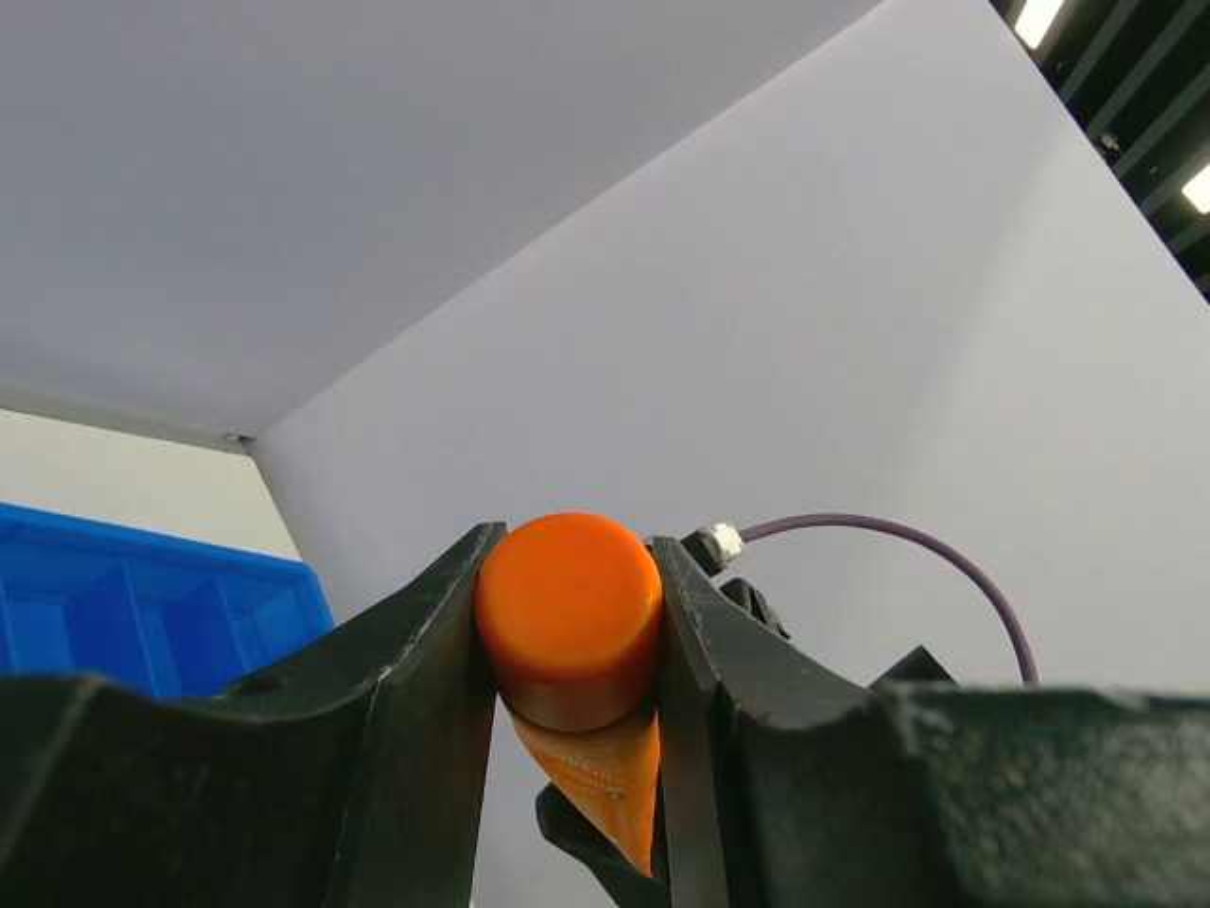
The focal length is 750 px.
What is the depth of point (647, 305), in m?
0.802
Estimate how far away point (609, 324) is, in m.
0.808
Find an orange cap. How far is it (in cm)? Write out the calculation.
Pixel: (570, 594)
Endpoints: (568, 515), (568, 731)
Apparent size = 731 - 515 = 216 px
True size ~ 3.4 cm
Distance from the camera = focal length * true size / apparent size = 750 * 3.4 / 216 = 11.8 cm
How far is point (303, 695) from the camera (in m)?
0.068
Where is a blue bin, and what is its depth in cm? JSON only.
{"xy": [171, 615], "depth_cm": 57.1}
